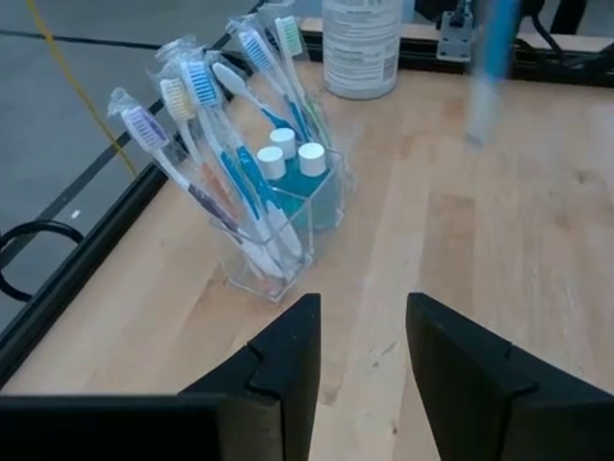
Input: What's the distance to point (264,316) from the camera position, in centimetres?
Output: 35.8
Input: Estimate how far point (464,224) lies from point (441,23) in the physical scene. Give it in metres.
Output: 0.444
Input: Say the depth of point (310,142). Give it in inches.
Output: 14.8
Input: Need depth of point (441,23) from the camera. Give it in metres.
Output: 0.688
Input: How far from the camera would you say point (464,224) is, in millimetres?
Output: 414
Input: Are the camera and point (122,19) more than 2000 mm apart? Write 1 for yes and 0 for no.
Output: 1
